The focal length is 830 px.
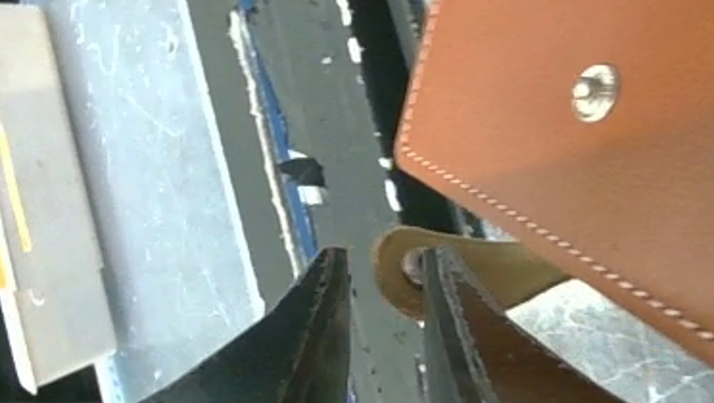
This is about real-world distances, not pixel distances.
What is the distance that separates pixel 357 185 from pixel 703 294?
0.153 meters

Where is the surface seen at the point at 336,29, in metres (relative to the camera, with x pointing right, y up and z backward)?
(-0.005, 0.049, -0.236)

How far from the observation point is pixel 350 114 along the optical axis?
23.8 centimetres

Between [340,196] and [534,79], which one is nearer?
[534,79]

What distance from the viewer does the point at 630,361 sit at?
0.533 ft

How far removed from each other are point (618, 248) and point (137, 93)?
0.351 m

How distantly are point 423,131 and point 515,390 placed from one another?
0.081m

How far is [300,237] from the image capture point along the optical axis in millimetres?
279

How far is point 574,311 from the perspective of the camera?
0.174 meters

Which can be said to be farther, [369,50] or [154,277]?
[154,277]

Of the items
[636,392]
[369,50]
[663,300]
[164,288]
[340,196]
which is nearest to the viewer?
[663,300]

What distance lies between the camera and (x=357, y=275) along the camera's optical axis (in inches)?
10.03

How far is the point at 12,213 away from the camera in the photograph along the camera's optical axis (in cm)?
55.4

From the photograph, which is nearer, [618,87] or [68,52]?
[618,87]

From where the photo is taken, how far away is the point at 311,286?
0.120m

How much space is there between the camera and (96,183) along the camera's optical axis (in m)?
0.545

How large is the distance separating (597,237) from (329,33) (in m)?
0.143

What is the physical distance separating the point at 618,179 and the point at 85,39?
440 millimetres

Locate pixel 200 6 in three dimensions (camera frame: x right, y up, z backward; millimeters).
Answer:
(-59, 74, -316)

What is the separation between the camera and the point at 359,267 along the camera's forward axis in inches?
9.98

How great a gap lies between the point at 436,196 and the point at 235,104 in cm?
11.5

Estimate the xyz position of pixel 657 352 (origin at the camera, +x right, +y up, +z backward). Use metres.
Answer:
(0.057, -0.029, -0.156)

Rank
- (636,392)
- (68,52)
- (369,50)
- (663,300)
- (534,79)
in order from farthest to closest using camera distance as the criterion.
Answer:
(68,52) > (369,50) > (636,392) > (534,79) > (663,300)
